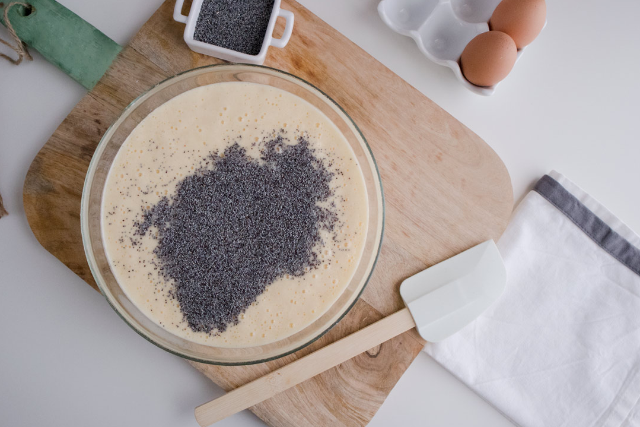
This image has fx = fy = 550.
Question: the depth at the glass mixing bowl seen at (101, 175)?
Answer: Approx. 41.1 cm.

Question: Next, the distance between the white silicone spatula seen at (423, 310) and the glass mixing bowl seen at (101, 175).
Answer: Approx. 26.2 cm.

Question: From the camera, how far is the white ceramic egg holder seen at (443, 17)?
Answer: Approx. 46.2 cm.

Question: I want to know how far the white silicone spatula seen at (423, 310) is from the camera.
Answer: Approx. 42.0 cm.

Question: Is it more than 20 cm from the camera to point (296, 66)?
Answer: Yes.

Question: Find the real distance, not the image one, between point (357, 179) and the white ceramic egg holder seen at (443, 17).
Answer: Approx. 16.3 cm.

Question: how far is it point (566, 252) to point (296, 66)
Answer: Approx. 26.6 cm.

Question: Estimate depth: point (357, 179).
Answer: Approx. 41.5 cm.

